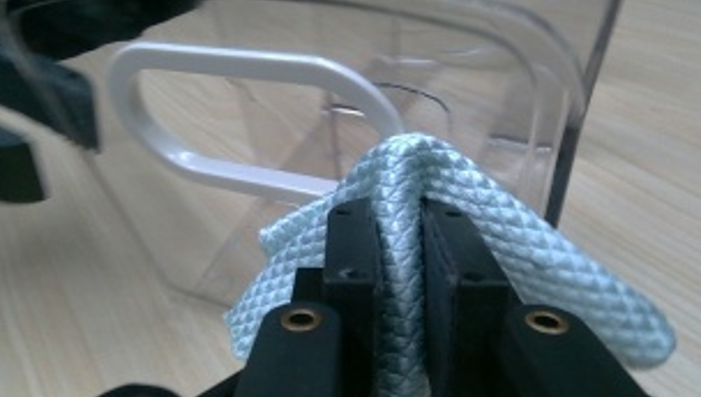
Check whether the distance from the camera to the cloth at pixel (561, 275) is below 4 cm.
no

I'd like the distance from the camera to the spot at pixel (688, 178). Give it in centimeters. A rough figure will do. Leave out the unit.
25

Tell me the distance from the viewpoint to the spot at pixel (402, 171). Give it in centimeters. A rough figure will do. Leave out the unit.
10

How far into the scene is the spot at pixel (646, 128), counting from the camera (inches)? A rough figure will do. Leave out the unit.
11

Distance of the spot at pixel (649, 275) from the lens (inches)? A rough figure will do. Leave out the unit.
8

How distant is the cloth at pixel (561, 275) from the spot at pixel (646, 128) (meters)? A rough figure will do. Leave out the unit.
0.23

